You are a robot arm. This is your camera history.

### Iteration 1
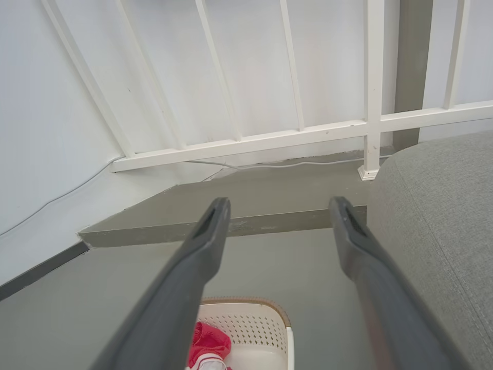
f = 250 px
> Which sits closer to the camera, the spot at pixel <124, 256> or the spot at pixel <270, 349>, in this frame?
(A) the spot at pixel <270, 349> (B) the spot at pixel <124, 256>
A
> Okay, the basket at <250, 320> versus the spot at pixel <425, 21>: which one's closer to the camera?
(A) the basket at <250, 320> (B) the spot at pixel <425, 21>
A

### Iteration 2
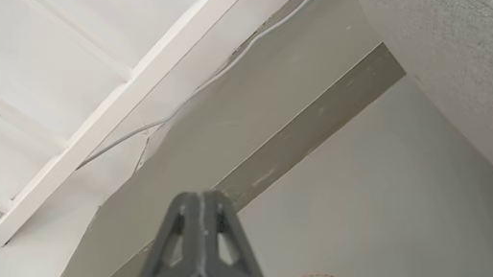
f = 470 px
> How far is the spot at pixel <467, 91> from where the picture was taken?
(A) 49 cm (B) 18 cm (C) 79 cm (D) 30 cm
D
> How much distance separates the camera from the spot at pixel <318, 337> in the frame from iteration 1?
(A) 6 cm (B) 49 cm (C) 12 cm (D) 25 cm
B
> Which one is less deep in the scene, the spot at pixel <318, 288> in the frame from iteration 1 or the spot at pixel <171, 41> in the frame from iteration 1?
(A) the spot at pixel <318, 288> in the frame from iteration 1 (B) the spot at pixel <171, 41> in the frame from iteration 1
A
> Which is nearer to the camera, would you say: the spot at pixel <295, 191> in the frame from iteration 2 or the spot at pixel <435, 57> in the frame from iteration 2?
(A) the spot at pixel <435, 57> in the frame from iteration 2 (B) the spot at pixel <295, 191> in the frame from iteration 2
A
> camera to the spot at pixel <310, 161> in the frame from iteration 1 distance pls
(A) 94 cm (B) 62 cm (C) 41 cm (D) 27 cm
A
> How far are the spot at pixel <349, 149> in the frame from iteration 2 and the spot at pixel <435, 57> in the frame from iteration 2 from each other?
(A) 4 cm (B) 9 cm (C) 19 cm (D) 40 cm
D
